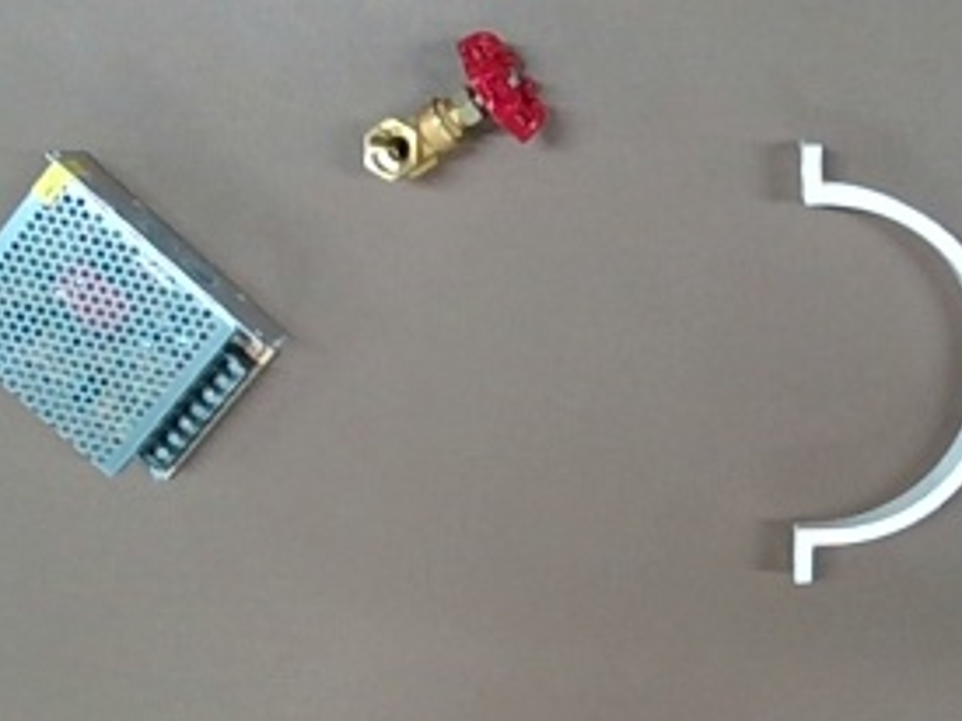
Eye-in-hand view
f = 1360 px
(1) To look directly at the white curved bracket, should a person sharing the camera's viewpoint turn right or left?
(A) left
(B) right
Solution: (B)
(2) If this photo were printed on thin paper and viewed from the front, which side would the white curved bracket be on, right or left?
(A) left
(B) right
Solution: (B)
